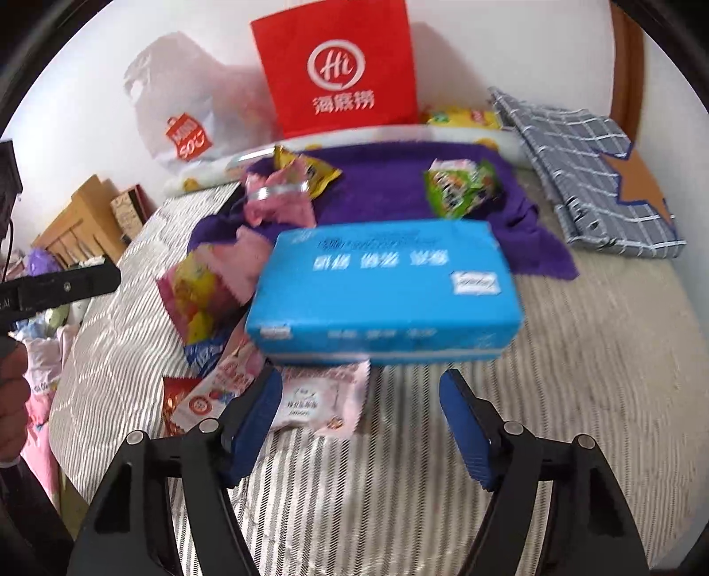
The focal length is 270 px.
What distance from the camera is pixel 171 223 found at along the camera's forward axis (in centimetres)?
37.0

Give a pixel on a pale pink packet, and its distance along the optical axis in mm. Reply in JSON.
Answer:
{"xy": [317, 405], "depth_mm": 150}

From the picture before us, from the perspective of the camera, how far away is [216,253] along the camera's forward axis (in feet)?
0.55

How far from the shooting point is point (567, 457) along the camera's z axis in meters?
0.06

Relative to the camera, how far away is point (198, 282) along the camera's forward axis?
0.18 meters

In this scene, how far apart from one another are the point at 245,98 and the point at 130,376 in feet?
1.52

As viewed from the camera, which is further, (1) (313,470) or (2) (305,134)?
(2) (305,134)

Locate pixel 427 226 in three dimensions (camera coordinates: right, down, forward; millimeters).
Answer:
(45, -50, 172)

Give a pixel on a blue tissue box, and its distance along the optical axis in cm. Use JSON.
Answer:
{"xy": [386, 288], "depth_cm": 14.5}

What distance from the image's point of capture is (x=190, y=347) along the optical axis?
0.18 meters

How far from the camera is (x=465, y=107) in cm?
39.7

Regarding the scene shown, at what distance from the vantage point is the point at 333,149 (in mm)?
341

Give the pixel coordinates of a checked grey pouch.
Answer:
(594, 177)

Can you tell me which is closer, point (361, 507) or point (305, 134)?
point (361, 507)

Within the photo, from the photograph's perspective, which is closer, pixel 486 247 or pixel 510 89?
pixel 486 247

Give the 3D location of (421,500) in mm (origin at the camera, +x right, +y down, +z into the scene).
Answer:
(35, 115, 125)

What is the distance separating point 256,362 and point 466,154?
34.2 centimetres

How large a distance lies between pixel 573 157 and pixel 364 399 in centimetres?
40.8

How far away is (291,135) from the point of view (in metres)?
0.39

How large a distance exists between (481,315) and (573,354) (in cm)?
11.0
